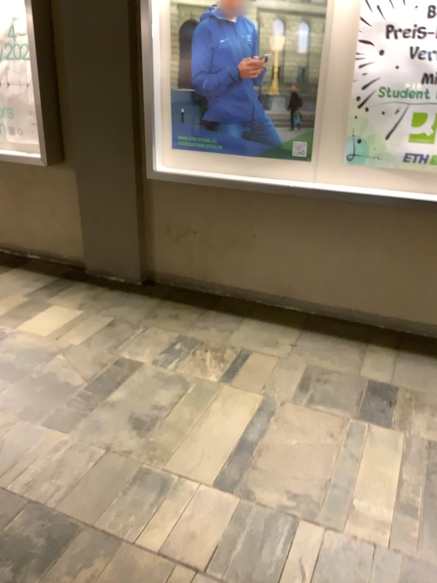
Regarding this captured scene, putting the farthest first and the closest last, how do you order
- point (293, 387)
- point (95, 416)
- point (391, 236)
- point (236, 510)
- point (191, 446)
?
point (391, 236) → point (293, 387) → point (95, 416) → point (191, 446) → point (236, 510)

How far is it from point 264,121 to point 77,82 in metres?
1.19

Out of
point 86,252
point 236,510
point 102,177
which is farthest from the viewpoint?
point 86,252

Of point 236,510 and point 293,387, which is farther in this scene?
point 293,387

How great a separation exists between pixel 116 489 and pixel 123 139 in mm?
2045

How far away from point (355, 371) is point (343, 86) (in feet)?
4.58

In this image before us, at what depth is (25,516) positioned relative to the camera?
1.57 meters

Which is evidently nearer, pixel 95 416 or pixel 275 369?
pixel 95 416

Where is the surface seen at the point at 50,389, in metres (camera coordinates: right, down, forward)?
(-0.75, 0.47, 2.19)

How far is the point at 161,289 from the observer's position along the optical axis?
3.26 metres

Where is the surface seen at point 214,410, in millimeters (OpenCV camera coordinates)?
(-16, 533, 2088)

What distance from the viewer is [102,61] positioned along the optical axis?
2.83m

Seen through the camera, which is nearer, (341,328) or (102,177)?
(341,328)

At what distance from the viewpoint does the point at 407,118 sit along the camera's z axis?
2.33 meters

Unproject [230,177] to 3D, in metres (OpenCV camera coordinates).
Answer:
(0.07, -0.59, 2.69)

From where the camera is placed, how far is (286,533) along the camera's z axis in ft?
5.02

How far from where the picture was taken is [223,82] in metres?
2.63

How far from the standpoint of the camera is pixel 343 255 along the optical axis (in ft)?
9.07

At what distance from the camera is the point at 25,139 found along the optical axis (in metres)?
3.41

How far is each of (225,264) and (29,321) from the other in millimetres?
1208

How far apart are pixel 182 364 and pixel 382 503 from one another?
1116 millimetres

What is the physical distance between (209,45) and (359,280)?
152cm

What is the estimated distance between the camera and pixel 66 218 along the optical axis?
349 cm
